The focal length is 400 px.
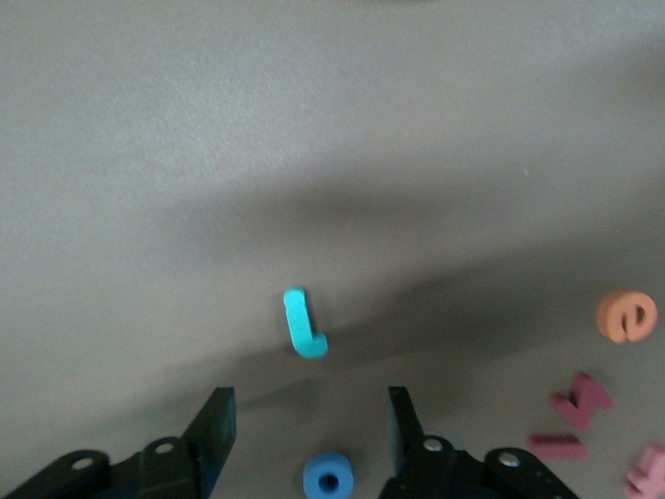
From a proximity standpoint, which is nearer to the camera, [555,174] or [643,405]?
[555,174]

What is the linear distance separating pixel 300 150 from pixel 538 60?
0.112 metres

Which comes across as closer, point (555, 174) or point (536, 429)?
point (555, 174)

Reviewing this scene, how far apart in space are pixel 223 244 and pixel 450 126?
114 millimetres

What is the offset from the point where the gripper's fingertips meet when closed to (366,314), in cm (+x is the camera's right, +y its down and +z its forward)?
(2.5, -3.3, 2.8)

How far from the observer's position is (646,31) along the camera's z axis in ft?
0.584

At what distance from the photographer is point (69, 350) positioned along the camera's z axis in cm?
18.3

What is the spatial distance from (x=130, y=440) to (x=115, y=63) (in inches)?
6.72

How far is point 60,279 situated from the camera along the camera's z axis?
17.6 centimetres

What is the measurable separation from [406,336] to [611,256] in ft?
0.357

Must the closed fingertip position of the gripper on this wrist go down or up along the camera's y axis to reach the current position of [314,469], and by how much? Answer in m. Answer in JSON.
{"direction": "down", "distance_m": 0.044}

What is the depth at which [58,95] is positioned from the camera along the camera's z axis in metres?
0.163

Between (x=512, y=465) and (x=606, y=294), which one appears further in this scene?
(x=606, y=294)

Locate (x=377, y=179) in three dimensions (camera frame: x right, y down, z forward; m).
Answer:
(0.019, -0.033, 0.180)

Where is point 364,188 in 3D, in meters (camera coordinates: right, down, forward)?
(0.013, -0.029, 0.181)

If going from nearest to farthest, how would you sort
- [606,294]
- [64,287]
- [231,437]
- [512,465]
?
[512,465]
[231,437]
[64,287]
[606,294]

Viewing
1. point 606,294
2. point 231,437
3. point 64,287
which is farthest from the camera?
point 606,294

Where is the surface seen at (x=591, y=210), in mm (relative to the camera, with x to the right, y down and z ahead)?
(123, -21, 192)

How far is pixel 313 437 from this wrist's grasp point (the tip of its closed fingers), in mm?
48

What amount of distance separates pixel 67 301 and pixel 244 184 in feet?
0.314

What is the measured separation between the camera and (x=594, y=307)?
0.662 feet

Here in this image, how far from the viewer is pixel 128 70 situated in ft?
0.536

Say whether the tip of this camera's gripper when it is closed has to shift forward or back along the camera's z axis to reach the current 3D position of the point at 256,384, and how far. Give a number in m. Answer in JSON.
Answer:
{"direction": "forward", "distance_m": 0.029}

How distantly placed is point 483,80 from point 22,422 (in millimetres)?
262

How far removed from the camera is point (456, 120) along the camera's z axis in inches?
7.01

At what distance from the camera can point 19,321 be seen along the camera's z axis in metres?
0.178

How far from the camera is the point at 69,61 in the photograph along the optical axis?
0.528 ft
